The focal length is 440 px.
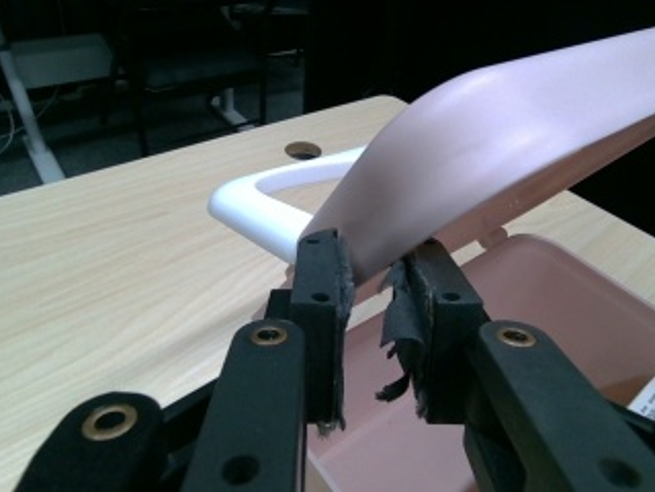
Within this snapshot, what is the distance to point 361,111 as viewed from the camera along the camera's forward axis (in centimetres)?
71.2

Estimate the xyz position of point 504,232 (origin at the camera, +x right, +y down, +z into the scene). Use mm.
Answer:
(118, -9, 294)

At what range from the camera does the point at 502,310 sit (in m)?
0.325

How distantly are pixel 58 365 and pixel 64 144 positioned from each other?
1.639m

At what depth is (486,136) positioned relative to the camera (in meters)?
0.083

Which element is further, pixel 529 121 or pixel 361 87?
pixel 361 87

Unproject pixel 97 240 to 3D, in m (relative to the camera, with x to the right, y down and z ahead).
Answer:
(-0.225, -0.005, 0.431)

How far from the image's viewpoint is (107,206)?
473 millimetres

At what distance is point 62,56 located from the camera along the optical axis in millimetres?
1435

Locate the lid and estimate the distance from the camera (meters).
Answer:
[529, 132], 0.083 meters

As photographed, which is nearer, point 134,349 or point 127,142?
point 134,349

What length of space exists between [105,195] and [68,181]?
0.174ft

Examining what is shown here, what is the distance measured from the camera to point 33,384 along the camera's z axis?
316mm

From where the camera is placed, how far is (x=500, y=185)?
8.2 centimetres

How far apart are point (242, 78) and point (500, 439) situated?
1408 mm

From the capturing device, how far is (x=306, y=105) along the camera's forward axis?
4.909ft

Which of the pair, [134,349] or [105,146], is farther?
[105,146]

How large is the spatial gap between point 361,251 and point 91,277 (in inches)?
14.54
